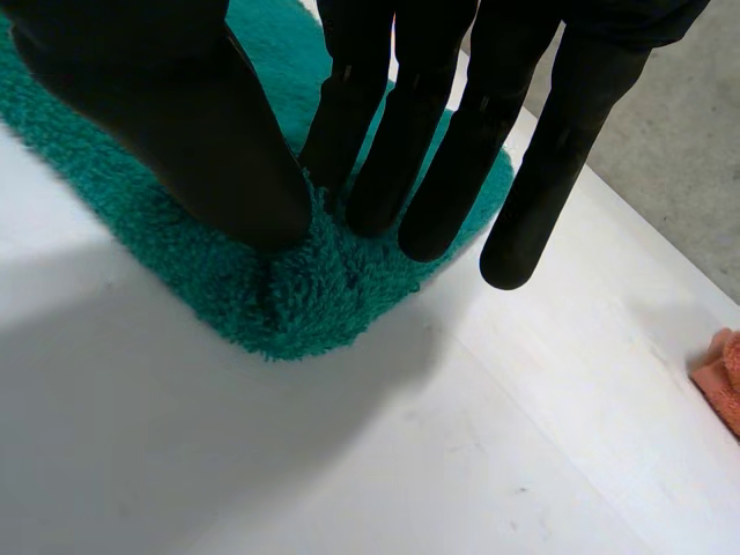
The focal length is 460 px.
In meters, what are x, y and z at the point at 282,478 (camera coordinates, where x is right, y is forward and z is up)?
(-0.020, 0.109, -0.049)

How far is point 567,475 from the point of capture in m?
0.16

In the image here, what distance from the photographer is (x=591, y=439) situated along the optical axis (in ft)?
0.60

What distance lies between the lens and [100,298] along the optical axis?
0.11m

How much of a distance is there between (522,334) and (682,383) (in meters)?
0.14

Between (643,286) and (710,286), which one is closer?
(643,286)

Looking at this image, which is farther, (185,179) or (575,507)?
(575,507)

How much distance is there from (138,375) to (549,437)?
0.14m

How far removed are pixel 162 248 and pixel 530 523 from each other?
5.39 inches

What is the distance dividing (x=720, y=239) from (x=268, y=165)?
676 mm

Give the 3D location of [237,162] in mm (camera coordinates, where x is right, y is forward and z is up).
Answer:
(-20, 70, 17)

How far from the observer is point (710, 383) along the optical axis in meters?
0.28

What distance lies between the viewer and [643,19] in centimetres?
8.5

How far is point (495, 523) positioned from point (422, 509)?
26 millimetres

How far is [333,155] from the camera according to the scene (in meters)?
0.14

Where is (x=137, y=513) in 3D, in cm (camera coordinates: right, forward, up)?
(-4.6, 9.1, -4.8)

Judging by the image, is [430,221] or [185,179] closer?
[185,179]

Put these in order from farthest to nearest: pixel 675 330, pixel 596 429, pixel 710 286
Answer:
pixel 710 286, pixel 675 330, pixel 596 429

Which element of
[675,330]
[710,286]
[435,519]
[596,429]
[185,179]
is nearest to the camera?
[185,179]

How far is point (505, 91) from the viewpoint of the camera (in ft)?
0.40

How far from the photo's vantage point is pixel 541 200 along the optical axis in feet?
0.38

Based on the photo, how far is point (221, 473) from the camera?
0.337ft
